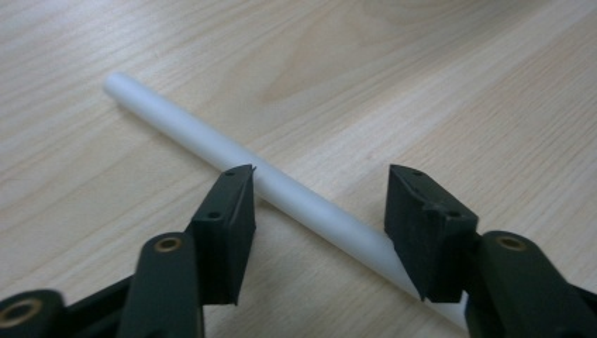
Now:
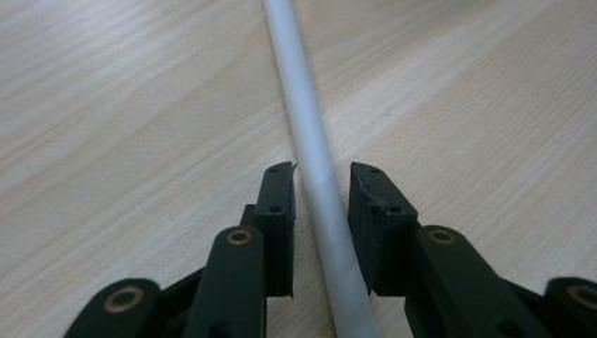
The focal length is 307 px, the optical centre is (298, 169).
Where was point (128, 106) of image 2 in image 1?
[98, 143]
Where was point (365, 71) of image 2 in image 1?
[347, 111]
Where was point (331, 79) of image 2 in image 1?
[311, 120]
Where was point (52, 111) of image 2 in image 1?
[18, 147]
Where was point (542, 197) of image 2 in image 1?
hidden
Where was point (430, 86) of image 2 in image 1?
[415, 129]
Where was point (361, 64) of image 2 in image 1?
[343, 104]
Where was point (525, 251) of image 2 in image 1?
hidden
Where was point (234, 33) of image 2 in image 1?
[214, 69]
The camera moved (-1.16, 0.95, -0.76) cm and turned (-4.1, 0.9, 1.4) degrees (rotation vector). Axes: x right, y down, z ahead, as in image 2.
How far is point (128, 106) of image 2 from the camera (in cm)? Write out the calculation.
Same point in image 1: (98, 143)
Lens distortion: small
Corrected for the turn = (98, 143) rotated by (4.1, -0.9, -1.4) degrees = (89, 125)
Parallax in x = 89 - 128 = -39 px
Pixels from centre = 89 - 298 = -209 px
Depth = (focal length * move right - pixels from centre * move ahead) / parallax = (307 * (-1.16) - (-209) * (-0.76)) / (-39) = (-356.12 - 158.84) / (-39) = -514.96 / (-39) = 13.2 cm
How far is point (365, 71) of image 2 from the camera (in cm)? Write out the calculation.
Same point in image 1: (347, 111)
Lens distortion: small
Corrected for the turn = (347, 111) rotated by (4.1, -0.9, -1.4) degrees = (341, 87)
Parallax in x = 341 - 365 = -24 px
Pixels from centre = 341 - 298 = 43 px
Depth = (focal length * move right - pixels from centre * move ahead) / parallax = (307 * (-1.16) - 43 * (-0.76)) / (-24) = (-356.12 - (-32.68)) / (-24) = -323.44 / (-24) = 13.5 cm
